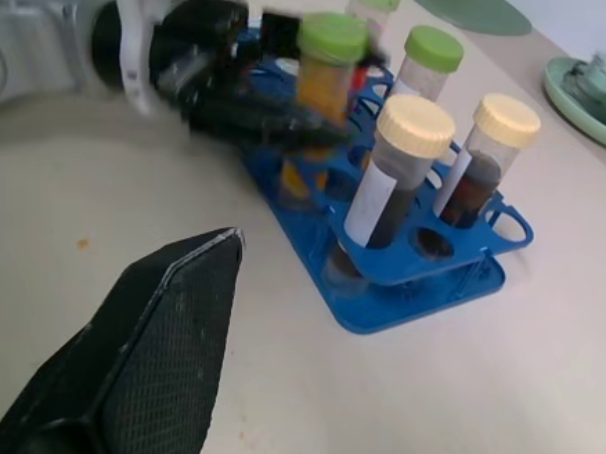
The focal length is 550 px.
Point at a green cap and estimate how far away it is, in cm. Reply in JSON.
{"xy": [429, 46], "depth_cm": 32.5}
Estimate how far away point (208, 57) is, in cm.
28.4
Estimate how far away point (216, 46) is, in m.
0.285
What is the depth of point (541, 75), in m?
0.688
